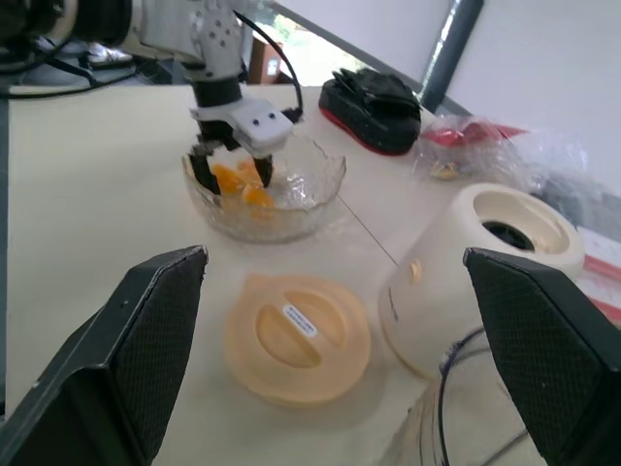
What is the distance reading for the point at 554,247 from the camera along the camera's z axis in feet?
0.97

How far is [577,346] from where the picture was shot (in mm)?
61

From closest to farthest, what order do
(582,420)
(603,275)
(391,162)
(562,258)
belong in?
(582,420) < (562,258) < (603,275) < (391,162)

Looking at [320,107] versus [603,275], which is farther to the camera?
[320,107]

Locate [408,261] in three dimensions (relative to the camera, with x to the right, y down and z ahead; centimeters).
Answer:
(9.3, 2.3, 35.5)

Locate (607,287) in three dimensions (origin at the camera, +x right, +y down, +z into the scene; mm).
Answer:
(332, 56, 418)

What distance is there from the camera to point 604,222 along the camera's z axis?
1.818ft

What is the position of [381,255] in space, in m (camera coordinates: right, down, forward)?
(0.093, 0.024, 0.476)

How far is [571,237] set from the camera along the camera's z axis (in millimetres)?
287

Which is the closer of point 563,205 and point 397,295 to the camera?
point 397,295

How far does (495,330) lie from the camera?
0.289 feet

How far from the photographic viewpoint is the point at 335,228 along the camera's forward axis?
19.39 inches

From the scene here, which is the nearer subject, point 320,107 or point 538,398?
point 538,398

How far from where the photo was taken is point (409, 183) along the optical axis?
2.069 feet

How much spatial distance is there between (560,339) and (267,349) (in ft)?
0.93

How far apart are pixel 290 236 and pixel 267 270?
0.170 feet

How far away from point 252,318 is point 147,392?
0.28 meters

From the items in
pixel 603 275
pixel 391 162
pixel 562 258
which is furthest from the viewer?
pixel 391 162

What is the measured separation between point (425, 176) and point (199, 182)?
16.10 inches

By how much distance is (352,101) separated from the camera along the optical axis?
0.66m

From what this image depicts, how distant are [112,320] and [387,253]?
0.44 m

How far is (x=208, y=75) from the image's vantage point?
0.33 metres

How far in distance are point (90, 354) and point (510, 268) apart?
3.20 inches
